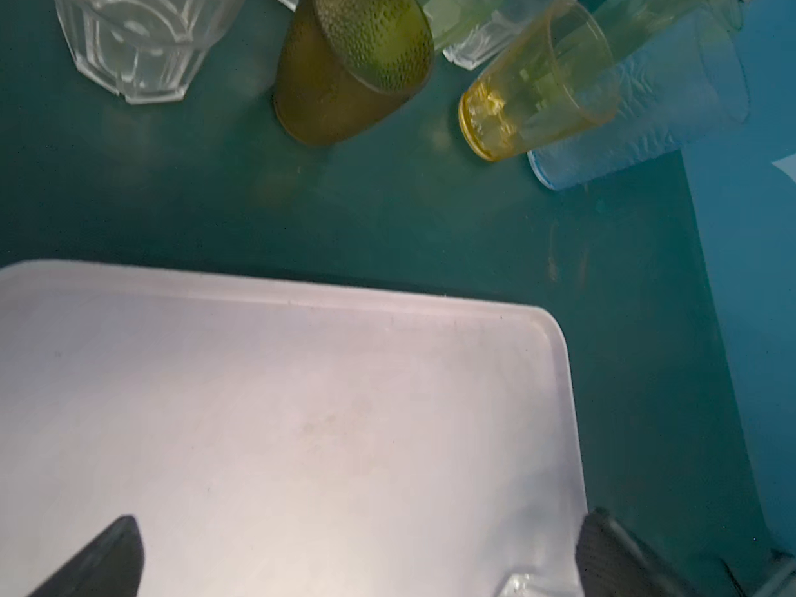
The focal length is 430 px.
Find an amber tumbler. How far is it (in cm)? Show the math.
Location: (358, 48)
Opposite edges: (288, 33), (427, 79)
Apparent size = √((427 − 288)² + (79 − 33)²) = 146 px
True size ≈ 7.2 cm
Distance = focal length × true size ÷ apparent size = 430 × 7.2 ÷ 146 = 21.2 cm
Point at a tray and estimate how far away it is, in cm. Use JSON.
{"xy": [332, 440], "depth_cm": 24.1}
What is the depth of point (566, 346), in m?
0.357
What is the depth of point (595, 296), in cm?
41.6
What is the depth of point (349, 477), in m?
0.243
